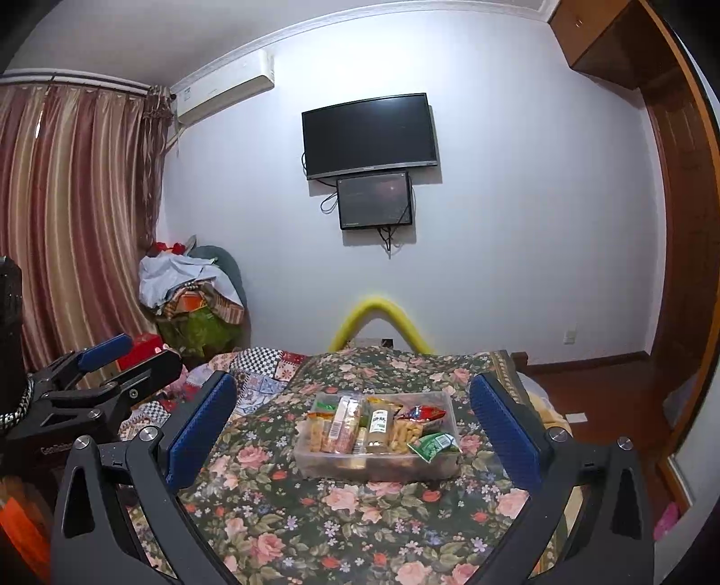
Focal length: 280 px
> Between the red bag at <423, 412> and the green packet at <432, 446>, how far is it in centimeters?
9.2
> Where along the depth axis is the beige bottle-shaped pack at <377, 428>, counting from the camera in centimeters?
39.7
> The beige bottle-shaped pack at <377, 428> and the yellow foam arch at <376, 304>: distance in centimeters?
122.0
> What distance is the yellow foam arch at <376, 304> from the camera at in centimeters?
160.1
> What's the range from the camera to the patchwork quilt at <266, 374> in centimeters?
107.3
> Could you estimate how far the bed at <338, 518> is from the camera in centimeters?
30.8
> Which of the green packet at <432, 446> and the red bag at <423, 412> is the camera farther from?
red bag
